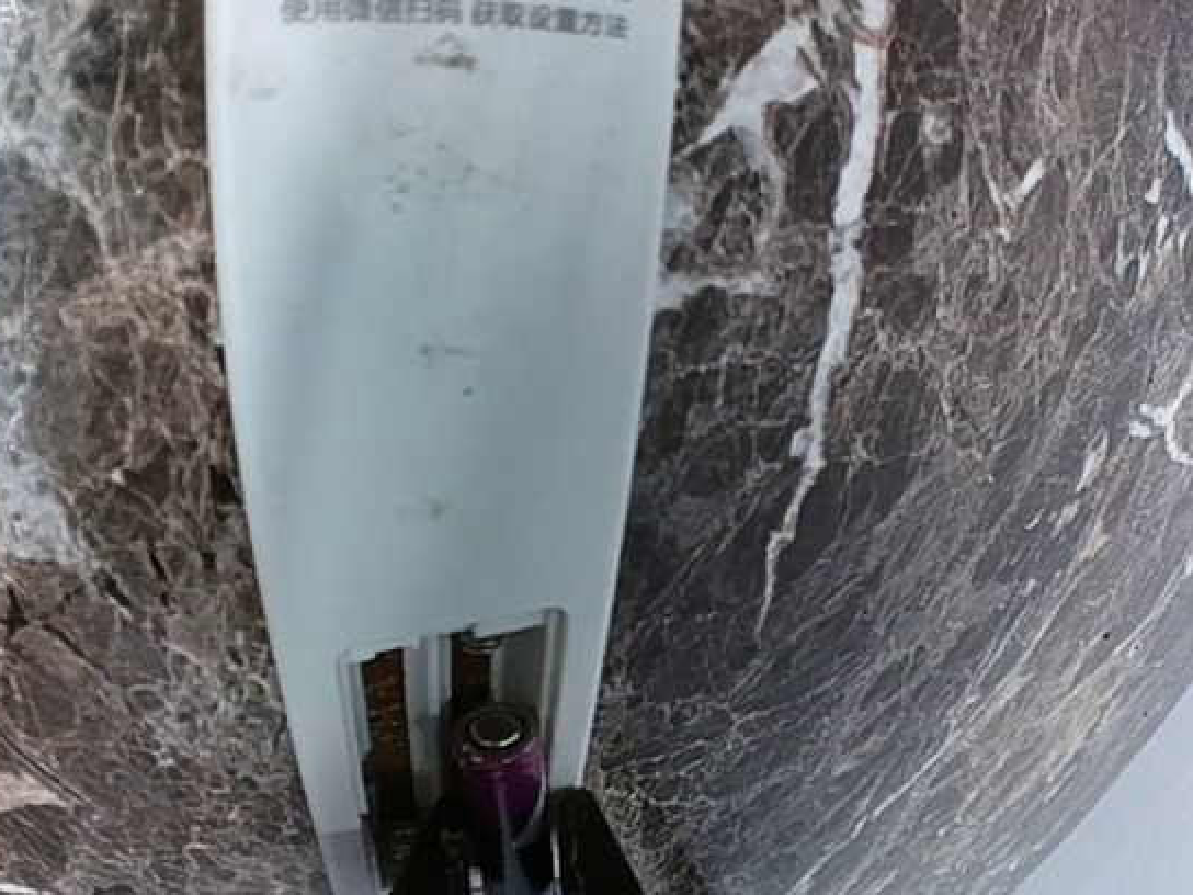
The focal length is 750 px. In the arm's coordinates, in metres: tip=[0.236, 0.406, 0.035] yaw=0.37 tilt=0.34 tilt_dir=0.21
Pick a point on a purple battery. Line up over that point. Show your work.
Purple battery: pixel (501, 766)
Where the gripper would land: (474, 723)
Offset right in the image ≈ -0.003 m
Offset up in the image ≈ 0.023 m, ignoring height (the point only appears below the landing spot because of the viewpoint)
Image right, in the arm's axes = (cos(yaw), sin(yaw)) = (cos(0.37), sin(0.37)) = (0.932, 0.362)
Image up, in the arm's axes = (-sin(yaw), cos(yaw)) = (-0.362, 0.932)
Move = offset right × image right + offset up × image up = -0.003 × (0.932, 0.362) + 0.023 × (-0.362, 0.932) = (-0.011, 0.020) m
New position = tip + move = (0.236, 0.406) + (-0.011, 0.020) = (0.225, 0.426) m
Distance to move = √((-0.011)² + 0.020²) = 0.023 m
Already lined up (within 0.02 m)? 0.023 ≥ 0.02, so no
